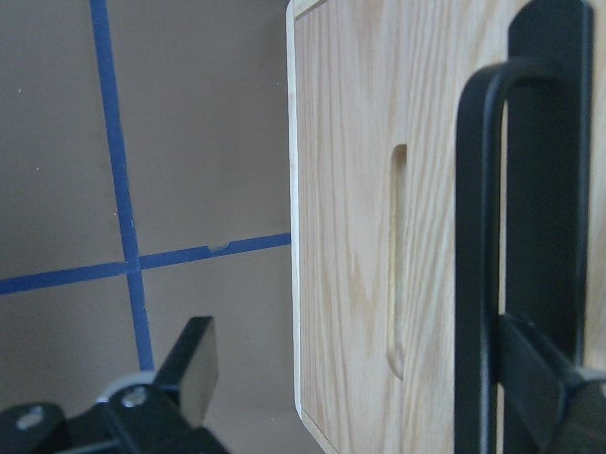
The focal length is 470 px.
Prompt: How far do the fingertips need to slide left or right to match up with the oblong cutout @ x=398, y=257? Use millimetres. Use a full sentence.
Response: The arm's lateral step to align the jaws with the oblong cutout @ x=398, y=257 is 27 millimetres to the right.

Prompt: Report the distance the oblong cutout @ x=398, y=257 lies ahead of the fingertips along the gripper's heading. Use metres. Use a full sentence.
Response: The axial distance from the jaws to the oblong cutout @ x=398, y=257 is 0.089 metres.

